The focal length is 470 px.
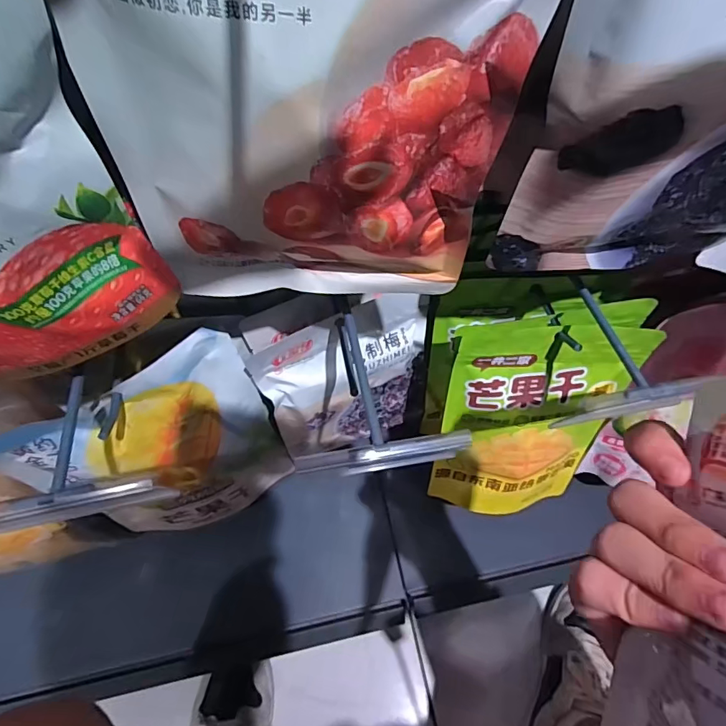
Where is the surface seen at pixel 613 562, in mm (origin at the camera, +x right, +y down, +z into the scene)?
(95, 76, 179)

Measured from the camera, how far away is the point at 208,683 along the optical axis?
0.592 m

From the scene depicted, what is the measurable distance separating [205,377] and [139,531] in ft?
0.859

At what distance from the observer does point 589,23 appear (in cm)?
16.7

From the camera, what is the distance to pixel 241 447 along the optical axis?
44.5 cm

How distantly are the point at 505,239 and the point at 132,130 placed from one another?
186 millimetres

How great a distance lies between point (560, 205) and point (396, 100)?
0.350 ft

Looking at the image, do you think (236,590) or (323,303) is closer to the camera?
(323,303)

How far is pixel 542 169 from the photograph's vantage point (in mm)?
221

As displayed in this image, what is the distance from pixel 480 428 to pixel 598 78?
0.294 m

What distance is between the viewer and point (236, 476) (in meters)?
0.480

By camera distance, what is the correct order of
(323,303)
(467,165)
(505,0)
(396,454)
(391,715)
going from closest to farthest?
(505,0), (467,165), (396,454), (323,303), (391,715)

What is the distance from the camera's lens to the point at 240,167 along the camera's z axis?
0.184m

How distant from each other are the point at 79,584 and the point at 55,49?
549 millimetres

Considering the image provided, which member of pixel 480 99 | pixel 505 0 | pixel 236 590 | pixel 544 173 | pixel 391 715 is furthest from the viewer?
pixel 391 715

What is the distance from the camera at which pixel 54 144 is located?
0.168m

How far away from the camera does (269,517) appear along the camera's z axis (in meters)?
0.571

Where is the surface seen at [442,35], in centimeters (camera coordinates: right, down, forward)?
(2.5, -10.4, 14.9)

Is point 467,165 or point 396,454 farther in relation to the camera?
point 396,454

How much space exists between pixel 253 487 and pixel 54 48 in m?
0.440

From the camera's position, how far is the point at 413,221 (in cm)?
21.4

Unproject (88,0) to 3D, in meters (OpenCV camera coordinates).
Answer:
(-0.085, -0.112, 0.145)

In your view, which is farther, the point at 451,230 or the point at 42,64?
the point at 451,230
